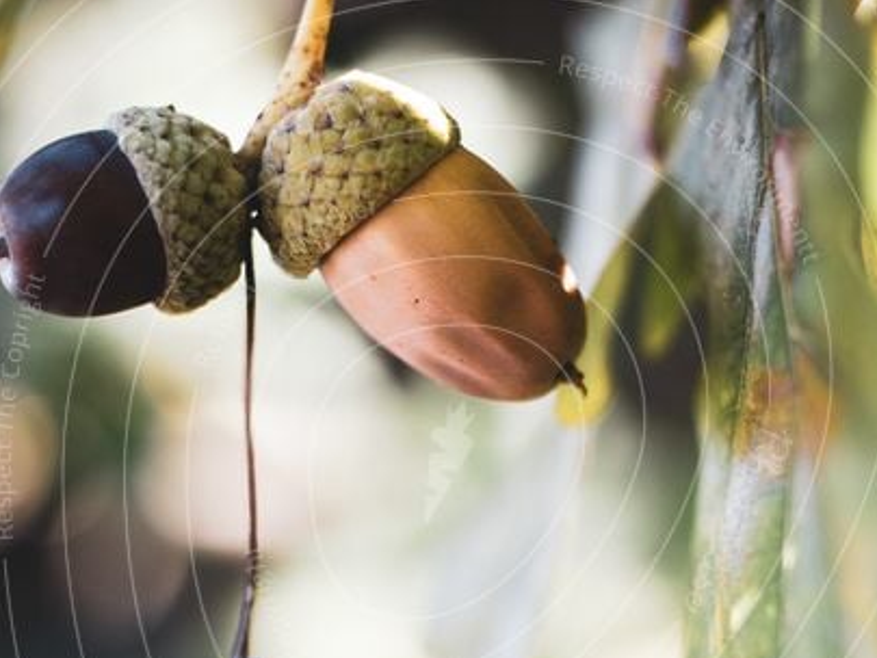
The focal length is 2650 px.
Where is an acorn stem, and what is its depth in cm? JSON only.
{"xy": [252, 546], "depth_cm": 21.9}
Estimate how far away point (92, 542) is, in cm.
21.8
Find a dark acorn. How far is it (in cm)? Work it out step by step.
Position in the image: (76, 230)
Opposite edges: (29, 156), (126, 308)
Size in the image = √((126 − 29)² + (308 − 156)²) = 180 px
Physical size ≈ 1.3 cm
Depth = focal length × physical size ÷ size in the image = 2650 × 1.3 ÷ 180 = 19.1 cm
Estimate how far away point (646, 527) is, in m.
0.223
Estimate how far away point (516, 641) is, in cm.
22.4
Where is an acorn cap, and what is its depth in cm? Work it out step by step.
Position in the image: (187, 200)
Opposite edges: (161, 109), (215, 295)
Size in the image = √((215 − 161)² + (295 − 109)²) = 194 px
Physical size ≈ 1.4 cm
Depth = focal length × physical size ÷ size in the image = 2650 × 1.4 ÷ 194 = 19.1 cm
